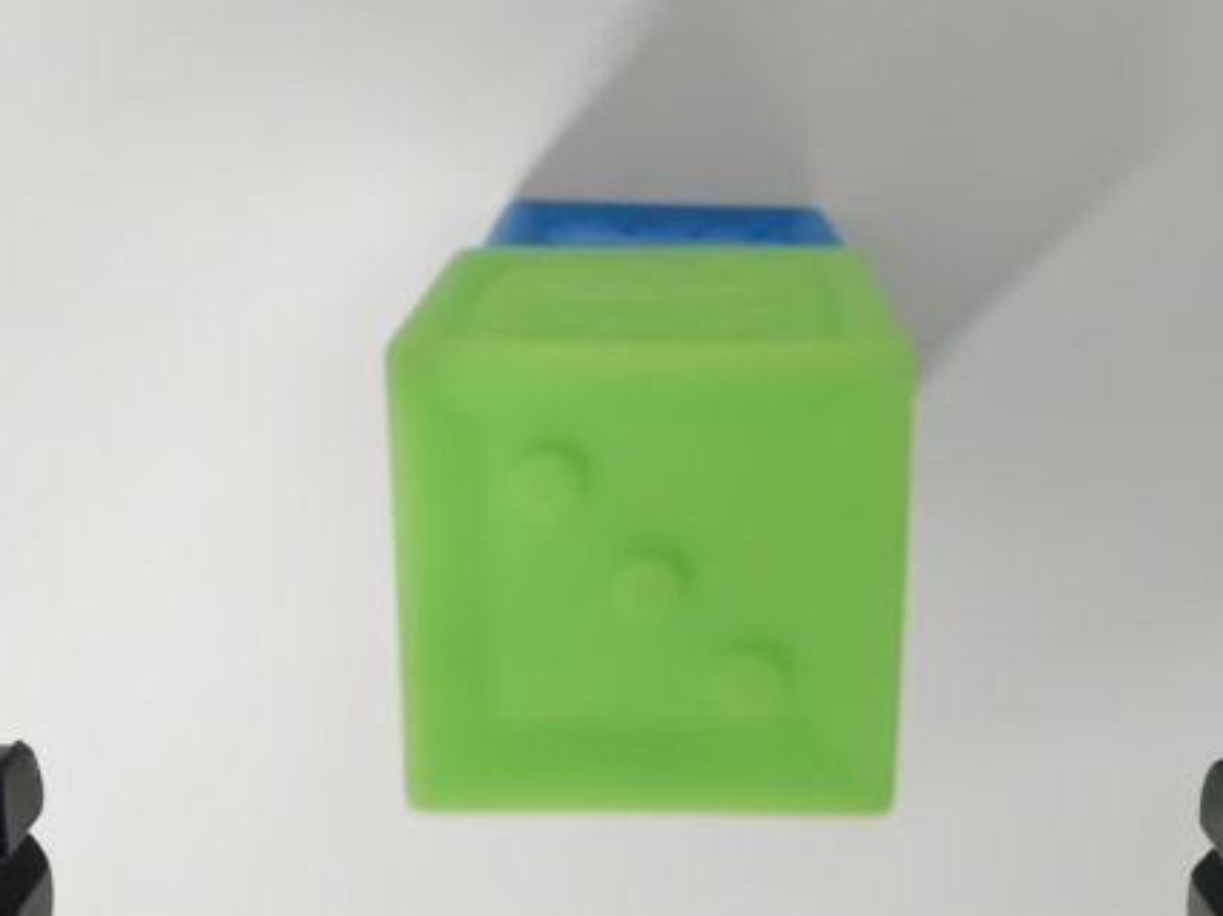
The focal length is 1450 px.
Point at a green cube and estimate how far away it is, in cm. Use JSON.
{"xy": [650, 443], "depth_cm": 15.0}
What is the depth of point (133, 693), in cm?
27.7
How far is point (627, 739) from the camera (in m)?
0.160
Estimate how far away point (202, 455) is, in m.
0.262
